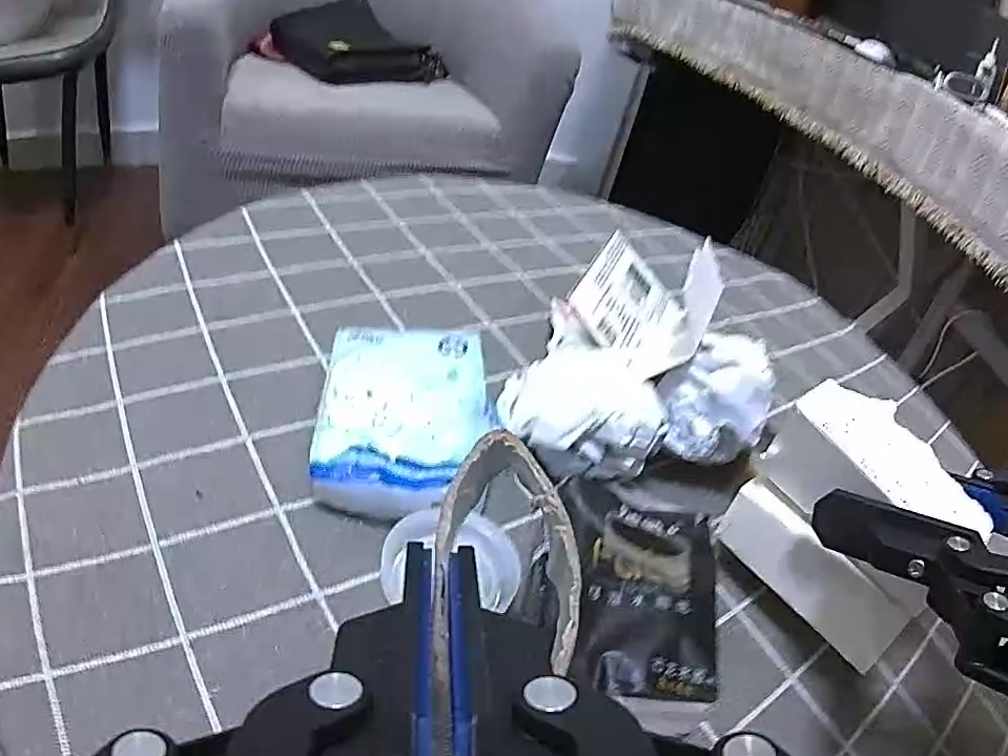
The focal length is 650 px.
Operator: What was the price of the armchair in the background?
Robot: The price of the armchair cannot be determined from the photo.
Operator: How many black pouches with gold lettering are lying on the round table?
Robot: There is one black pouch with gold lettering on the round table.
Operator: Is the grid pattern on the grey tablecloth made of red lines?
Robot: No, the lines are white.
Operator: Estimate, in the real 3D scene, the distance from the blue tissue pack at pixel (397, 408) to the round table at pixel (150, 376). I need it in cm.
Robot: About 9.7 cm apart.
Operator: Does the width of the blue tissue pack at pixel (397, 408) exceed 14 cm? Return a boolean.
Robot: False
